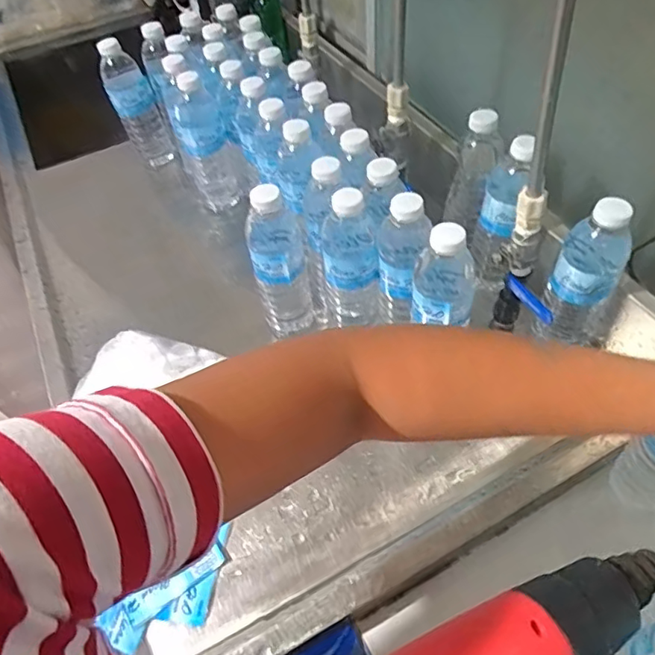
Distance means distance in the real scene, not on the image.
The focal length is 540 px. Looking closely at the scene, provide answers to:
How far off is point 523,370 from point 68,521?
23.9cm

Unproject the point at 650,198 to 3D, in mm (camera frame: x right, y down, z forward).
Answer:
(359, -143, 596)

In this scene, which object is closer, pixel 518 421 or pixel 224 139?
pixel 518 421

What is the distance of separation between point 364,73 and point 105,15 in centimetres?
93.5

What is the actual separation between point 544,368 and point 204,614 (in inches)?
15.25

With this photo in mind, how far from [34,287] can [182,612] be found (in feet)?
1.705

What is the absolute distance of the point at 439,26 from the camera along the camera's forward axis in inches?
34.36

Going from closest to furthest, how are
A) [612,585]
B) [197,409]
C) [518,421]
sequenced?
[197,409] < [518,421] < [612,585]

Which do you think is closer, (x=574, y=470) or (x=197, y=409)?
(x=197, y=409)

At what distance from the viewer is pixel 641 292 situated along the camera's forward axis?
560 millimetres

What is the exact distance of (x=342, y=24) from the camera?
3.895ft

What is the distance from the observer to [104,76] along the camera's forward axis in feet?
2.863

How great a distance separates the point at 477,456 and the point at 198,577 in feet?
0.988

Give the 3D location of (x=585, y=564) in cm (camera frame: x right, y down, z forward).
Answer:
(18.1, 16.6, 37.5)

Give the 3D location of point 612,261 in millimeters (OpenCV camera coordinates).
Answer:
(274, -63, 515)

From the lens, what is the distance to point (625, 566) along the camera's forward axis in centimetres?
38.8

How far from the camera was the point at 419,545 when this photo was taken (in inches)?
20.46

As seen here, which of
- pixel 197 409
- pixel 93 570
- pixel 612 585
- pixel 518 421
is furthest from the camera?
pixel 612 585

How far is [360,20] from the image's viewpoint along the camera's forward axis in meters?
1.026

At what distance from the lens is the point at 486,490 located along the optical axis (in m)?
0.542

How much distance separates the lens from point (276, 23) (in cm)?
106.2

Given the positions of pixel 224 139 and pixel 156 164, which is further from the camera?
pixel 156 164

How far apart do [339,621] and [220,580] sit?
119 millimetres
